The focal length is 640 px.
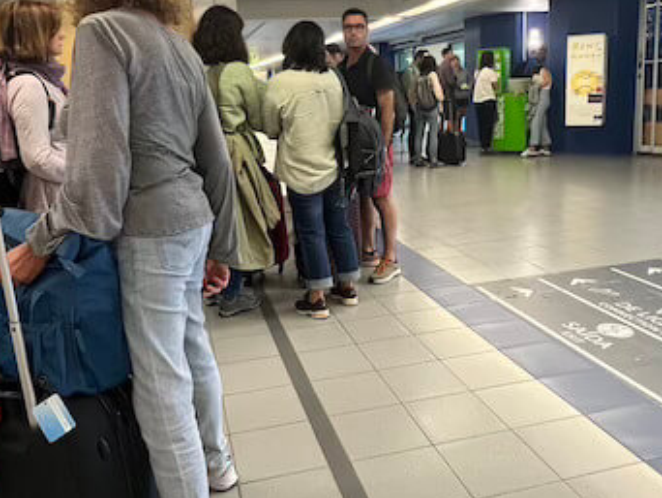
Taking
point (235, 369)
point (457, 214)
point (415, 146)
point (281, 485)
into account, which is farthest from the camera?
point (415, 146)

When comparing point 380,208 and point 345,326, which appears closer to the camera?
point 345,326

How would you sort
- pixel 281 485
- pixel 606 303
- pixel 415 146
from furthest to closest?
pixel 415 146 → pixel 606 303 → pixel 281 485

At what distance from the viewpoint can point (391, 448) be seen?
92.5 inches

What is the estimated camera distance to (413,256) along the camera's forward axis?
4857 mm

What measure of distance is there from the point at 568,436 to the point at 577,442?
0.14 ft

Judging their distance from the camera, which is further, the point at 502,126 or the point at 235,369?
the point at 502,126

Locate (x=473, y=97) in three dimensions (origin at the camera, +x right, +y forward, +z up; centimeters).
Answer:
(260, 1154, 278)

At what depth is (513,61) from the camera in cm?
1202

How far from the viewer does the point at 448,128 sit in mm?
9987

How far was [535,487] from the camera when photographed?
6.89 feet

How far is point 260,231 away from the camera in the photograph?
351 centimetres

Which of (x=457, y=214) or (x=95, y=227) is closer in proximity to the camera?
(x=95, y=227)

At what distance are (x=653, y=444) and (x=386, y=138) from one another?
2461 millimetres

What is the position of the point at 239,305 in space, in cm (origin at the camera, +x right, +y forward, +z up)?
(-55, 382, -32)

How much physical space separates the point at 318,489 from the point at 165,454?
2.57 ft

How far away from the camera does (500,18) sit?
12.1 meters

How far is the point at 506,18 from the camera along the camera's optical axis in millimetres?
12025

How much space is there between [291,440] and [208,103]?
55.2 inches

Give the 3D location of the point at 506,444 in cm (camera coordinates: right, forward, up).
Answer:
(62, 235, -69)

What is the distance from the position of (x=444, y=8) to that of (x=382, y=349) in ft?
30.2

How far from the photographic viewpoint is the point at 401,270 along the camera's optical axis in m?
4.51

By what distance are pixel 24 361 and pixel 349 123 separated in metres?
2.51
